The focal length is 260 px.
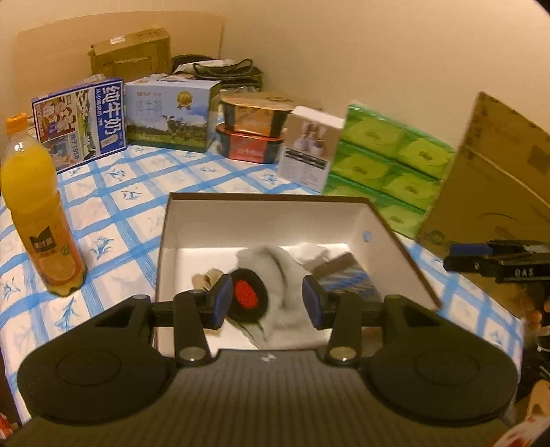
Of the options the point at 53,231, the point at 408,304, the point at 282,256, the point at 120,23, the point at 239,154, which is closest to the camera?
the point at 408,304

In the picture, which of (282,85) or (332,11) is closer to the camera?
(332,11)

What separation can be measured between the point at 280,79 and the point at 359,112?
0.979m

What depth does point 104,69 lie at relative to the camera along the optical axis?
900 millimetres

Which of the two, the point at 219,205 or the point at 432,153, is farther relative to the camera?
the point at 432,153

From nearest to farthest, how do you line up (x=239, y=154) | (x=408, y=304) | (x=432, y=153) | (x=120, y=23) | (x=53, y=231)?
(x=408, y=304) → (x=53, y=231) → (x=432, y=153) → (x=239, y=154) → (x=120, y=23)

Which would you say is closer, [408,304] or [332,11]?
[408,304]

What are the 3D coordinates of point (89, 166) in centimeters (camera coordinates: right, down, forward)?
(-50.5, -14.3, 58.7)

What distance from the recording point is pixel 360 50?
93.0 centimetres

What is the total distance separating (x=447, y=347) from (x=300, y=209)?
0.378m

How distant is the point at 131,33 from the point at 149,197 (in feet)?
3.548

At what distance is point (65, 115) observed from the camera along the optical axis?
1.564 feet

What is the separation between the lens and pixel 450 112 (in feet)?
2.548

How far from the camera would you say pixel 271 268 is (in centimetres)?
37.8

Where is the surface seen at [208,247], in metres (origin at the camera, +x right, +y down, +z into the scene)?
(-0.105, 0.053, 0.443)

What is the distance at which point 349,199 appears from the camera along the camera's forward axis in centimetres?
43.9

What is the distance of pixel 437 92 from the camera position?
0.782 m

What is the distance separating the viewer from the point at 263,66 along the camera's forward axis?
1336 millimetres

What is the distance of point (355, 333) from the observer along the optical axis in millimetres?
69

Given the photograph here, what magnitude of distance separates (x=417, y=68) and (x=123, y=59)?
4.387 feet

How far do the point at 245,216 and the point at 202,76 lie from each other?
1056 millimetres

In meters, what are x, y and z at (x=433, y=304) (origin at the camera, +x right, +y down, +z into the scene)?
(0.219, 0.114, 0.272)

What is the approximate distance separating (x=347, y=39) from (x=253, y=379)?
4.262ft
